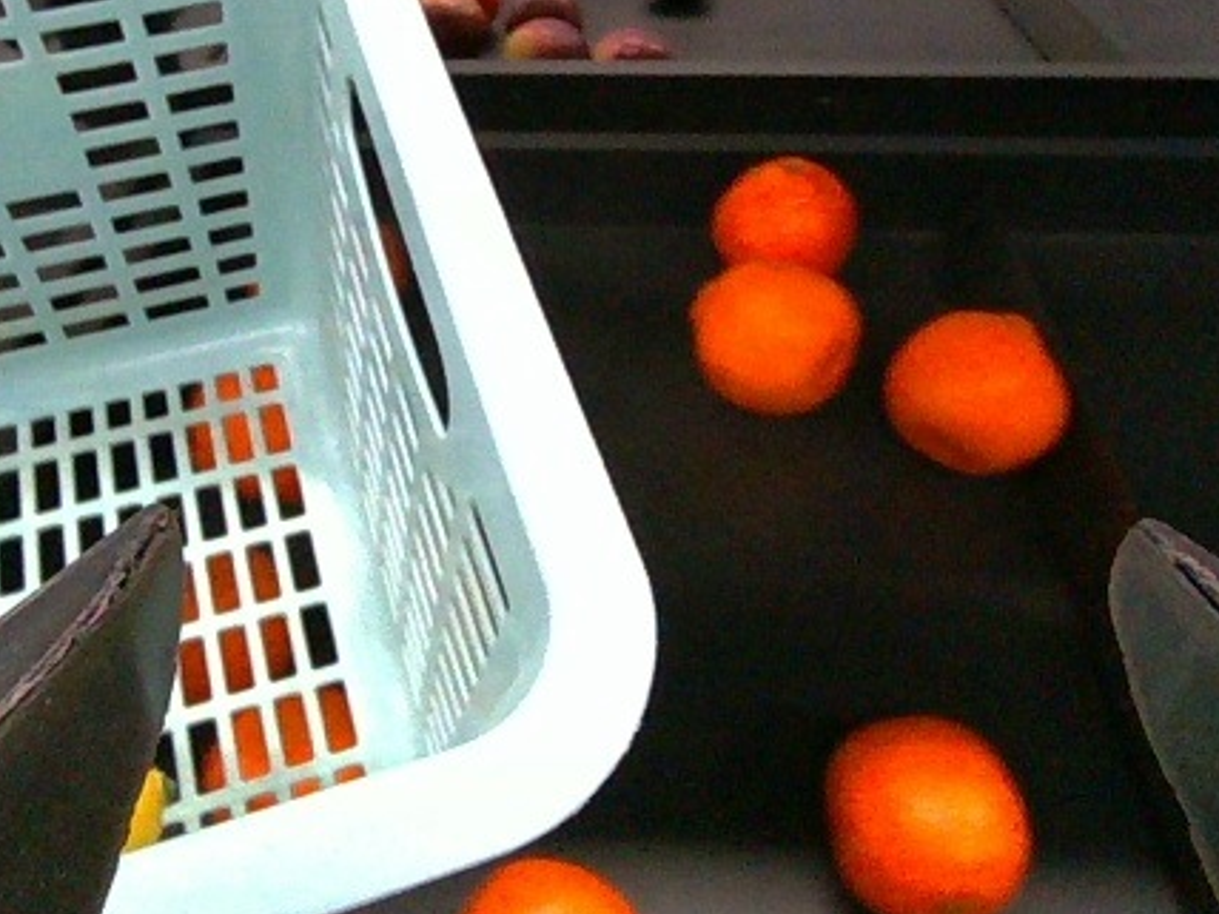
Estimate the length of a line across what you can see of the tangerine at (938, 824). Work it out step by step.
Real size ≈ 7.7 cm
Opposite edges: (827, 824), (1029, 824)
Size in pixels = 1029 − 827 = 202 px
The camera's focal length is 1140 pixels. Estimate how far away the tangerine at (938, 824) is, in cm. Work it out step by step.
Distance = focal length × real size ÷ size in pixels = 1140 × 7.7 ÷ 202 = 43.5 cm
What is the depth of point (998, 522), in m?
0.613
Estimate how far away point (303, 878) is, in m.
0.156
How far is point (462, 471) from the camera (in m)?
0.240
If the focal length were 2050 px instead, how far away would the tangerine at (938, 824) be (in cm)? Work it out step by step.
Distance = focal length × real size ÷ size in pixels = 2050 × 7.7 ÷ 202 = 78.1 cm
